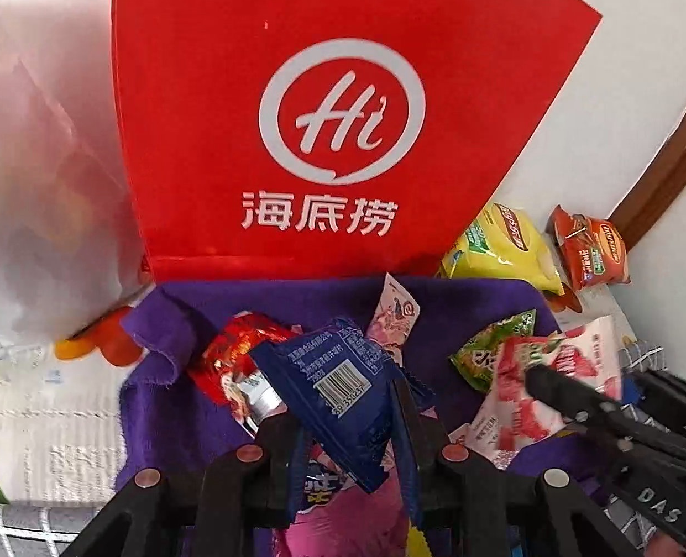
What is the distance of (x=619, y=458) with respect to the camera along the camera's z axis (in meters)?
0.079

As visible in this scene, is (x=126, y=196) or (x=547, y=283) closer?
(x=126, y=196)

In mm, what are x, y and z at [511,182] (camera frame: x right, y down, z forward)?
(207, -122, 373)

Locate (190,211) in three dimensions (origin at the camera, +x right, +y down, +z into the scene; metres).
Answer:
(-0.088, -0.040, 0.181)

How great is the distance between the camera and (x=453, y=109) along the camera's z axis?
0.161 m

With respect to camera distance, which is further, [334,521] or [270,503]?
[334,521]

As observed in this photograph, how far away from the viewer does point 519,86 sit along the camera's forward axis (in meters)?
0.149

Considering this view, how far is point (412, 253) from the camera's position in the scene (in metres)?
0.246

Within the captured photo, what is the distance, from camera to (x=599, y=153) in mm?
366

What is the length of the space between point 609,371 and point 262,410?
182 millimetres

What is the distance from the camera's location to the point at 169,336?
0.595ft

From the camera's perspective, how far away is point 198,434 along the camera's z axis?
0.175 metres

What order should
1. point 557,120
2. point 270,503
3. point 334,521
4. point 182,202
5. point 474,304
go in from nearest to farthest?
1. point 270,503
2. point 334,521
3. point 182,202
4. point 474,304
5. point 557,120

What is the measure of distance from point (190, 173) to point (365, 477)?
0.162m

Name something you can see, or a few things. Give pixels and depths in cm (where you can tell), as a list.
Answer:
- pink packet [334, 555]: 10.5 cm
- white bag [14, 184]
- purple cloth [445, 306]: 27.6 cm
- dark blue snack packet [340, 389]: 9.9 cm
- tall red paper bag [334, 113]: 15.5 cm

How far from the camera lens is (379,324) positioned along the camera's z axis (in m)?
0.211

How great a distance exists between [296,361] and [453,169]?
155 millimetres

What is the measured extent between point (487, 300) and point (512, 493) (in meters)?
0.244
